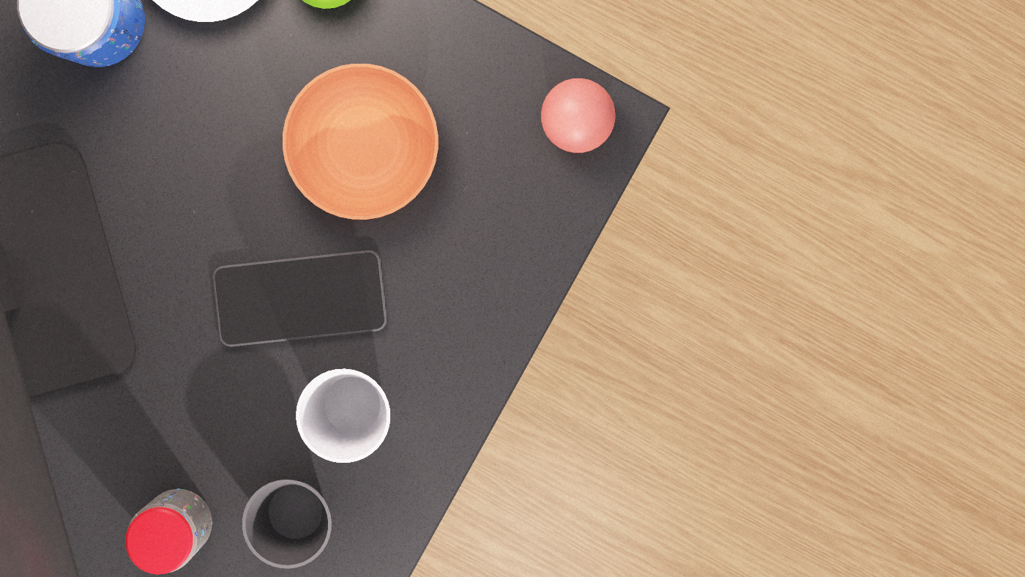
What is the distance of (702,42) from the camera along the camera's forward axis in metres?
2.829

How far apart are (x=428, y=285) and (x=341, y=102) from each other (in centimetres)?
18.4

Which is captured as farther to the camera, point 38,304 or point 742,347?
point 742,347

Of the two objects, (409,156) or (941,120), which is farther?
(941,120)

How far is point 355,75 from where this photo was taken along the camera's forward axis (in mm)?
1859

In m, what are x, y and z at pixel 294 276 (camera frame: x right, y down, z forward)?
(-0.198, -0.011, 1.887)

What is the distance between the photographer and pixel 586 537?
2.857 meters

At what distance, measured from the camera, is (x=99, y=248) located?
1884 millimetres

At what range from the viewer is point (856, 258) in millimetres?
2841

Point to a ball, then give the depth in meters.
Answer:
[578, 115], 1.822 meters

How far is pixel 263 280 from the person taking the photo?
1887mm

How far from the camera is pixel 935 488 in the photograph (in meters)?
2.854

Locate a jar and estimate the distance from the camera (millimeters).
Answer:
[168,531], 1788 millimeters

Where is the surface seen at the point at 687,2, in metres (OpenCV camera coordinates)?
(0.239, -0.390, 2.827)

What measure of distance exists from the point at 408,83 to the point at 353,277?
0.609 ft

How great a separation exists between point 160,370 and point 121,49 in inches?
11.62

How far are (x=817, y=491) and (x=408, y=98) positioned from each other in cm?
120.4

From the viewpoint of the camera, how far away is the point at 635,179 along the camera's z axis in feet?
9.307

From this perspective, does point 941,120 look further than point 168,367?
Yes
